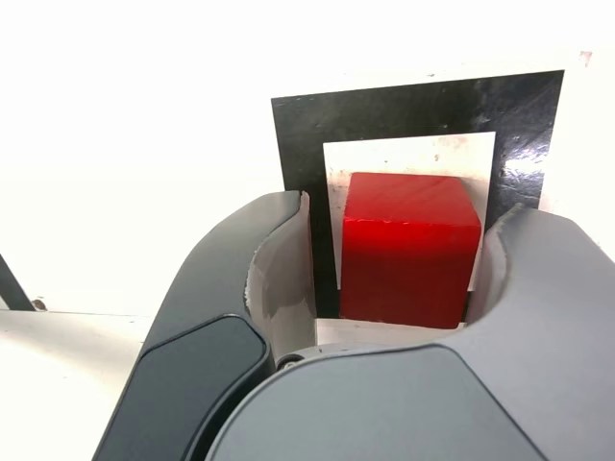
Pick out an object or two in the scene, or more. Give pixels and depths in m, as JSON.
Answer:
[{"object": "red cube", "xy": [408, 248], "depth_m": 0.112}]

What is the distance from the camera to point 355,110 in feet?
0.449

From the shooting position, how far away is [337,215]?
15.8 cm

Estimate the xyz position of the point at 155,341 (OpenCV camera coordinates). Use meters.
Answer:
(-0.029, 0.021, 0.072)

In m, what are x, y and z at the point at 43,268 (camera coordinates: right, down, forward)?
(-0.146, 0.021, 0.208)

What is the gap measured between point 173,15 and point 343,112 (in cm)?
7.0

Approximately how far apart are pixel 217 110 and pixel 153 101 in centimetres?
2.7

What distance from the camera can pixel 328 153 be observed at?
146mm

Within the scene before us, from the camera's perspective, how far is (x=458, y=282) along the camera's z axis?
4.44 inches

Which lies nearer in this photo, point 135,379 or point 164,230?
point 135,379

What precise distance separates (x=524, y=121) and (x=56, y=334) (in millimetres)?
277

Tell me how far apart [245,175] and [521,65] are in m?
0.106

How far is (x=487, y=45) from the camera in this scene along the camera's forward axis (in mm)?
119

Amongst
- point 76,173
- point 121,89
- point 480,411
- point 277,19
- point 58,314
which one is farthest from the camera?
point 58,314

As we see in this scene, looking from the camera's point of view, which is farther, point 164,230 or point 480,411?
point 164,230

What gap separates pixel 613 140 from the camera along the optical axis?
0.126 m

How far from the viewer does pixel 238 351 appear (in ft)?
0.224

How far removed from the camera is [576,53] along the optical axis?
116mm
